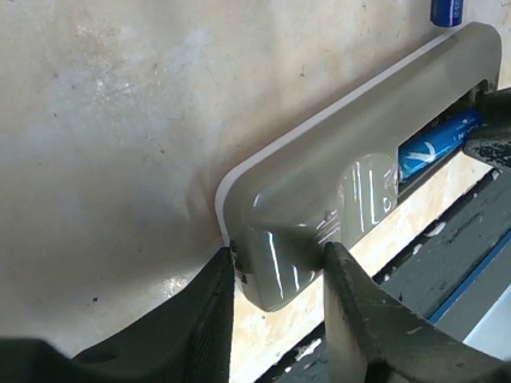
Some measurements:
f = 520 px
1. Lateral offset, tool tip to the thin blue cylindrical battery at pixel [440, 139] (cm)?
5.4 centimeters to the right
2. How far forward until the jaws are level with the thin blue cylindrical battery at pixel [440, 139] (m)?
roughly 0.046 meters
